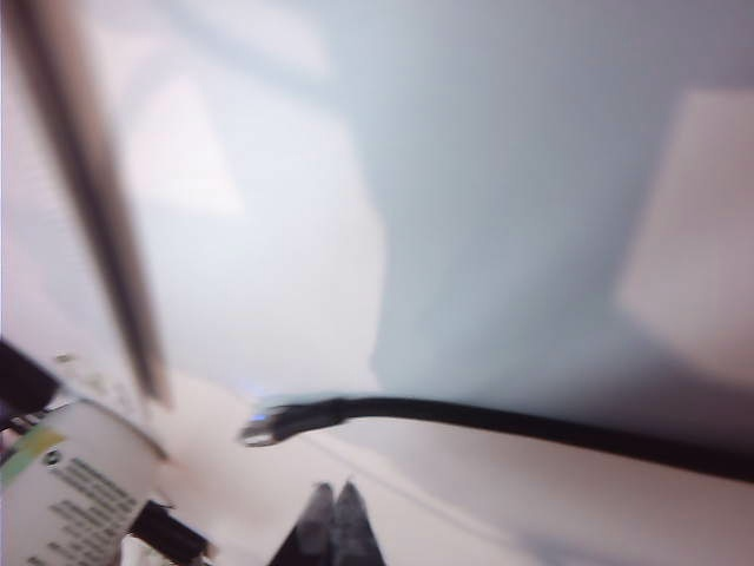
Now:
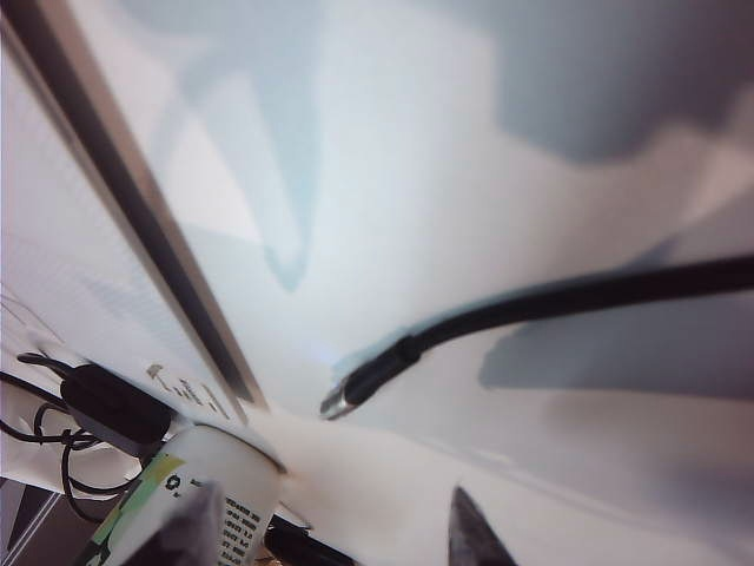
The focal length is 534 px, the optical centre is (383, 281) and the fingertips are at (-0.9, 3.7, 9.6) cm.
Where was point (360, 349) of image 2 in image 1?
[292, 393]
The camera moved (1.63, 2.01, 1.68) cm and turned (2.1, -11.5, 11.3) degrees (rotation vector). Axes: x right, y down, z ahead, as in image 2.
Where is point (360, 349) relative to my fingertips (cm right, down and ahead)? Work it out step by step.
Match in image 1: (292, 393)
Lens distortion: small
With the camera's turn undone = (292, 393) rotated by (-2.1, 11.5, -11.3) degrees = (425, 418)
Parallax in y = 418 − 349 = 69 px
Pixels from centre = 418 − 281 = 137 px
Depth = (focal length × move down − pixels from centre × move ahead) / parallax = (534 × 2.01 − 137 × 1.68) / 69 = (1073.34 − 230.16) / 69 = 843.18 / 69 = 12.2 cm
Right of the camera = (x − centre x) × depth / focal length = (360 − 383) × 12.2 / 534 = -0.5 cm
Down from the camera = (y − centre y) × depth / focal length = (349 − 281) × 12.2 / 534 = 1.6 cm
Offset = (right, down, depth) − fingertips = (-0.5, 1.6, 12.2) − (-0.9, 3.7, 9.6) = (0.4, -2.1, 2.6) cm
Would the fingertips close on that exact spot? no
